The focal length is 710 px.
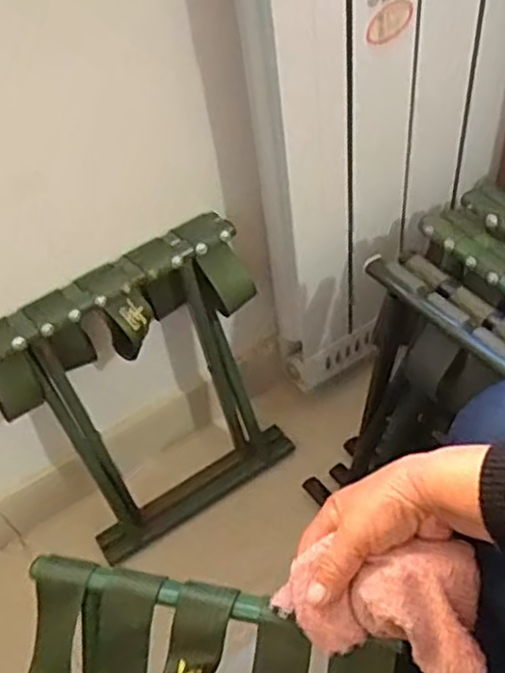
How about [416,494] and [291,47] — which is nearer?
[416,494]

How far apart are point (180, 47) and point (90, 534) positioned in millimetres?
652

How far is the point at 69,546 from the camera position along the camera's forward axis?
987 millimetres

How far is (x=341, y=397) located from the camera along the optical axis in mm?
1037

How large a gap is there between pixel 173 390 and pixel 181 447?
113 mm

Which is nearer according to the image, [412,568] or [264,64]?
[412,568]

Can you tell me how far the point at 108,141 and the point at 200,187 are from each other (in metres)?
0.117

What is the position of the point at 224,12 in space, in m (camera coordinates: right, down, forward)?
(-0.026, -0.293, 0.654)

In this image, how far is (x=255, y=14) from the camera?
0.653 metres

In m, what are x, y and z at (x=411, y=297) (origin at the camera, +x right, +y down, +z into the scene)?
(0.153, -0.037, 0.688)

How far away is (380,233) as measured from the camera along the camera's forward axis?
33.74 inches

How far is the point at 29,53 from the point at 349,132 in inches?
12.48

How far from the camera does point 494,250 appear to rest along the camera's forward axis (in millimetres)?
724

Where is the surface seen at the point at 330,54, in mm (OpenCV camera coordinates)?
(71, -257, 660)

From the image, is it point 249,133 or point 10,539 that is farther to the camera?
point 10,539

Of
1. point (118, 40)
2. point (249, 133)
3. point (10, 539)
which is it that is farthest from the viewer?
point (10, 539)

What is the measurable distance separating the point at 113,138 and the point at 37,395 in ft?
0.930

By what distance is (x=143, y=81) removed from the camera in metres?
0.686

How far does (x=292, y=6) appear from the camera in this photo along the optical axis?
0.604m

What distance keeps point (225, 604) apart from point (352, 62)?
1.634 feet

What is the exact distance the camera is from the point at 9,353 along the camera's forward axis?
0.707 meters

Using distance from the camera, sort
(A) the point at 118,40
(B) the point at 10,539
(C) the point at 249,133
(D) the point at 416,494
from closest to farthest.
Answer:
(D) the point at 416,494 → (A) the point at 118,40 → (C) the point at 249,133 → (B) the point at 10,539

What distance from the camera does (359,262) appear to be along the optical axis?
88.9 centimetres
